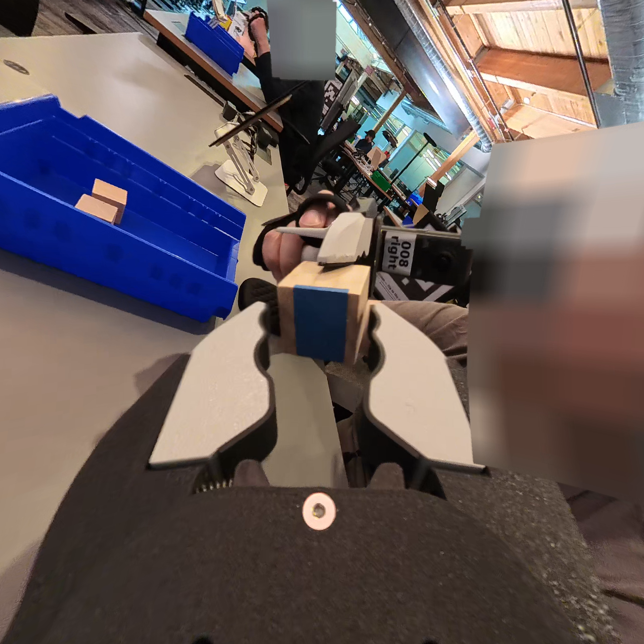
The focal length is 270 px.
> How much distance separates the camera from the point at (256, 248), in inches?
9.6
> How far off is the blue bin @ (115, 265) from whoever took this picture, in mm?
321
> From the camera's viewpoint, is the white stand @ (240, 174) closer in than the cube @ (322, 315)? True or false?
False.
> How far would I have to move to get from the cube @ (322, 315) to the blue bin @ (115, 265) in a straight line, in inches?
12.7
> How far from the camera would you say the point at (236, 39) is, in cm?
290.4
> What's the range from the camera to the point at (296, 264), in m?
0.226
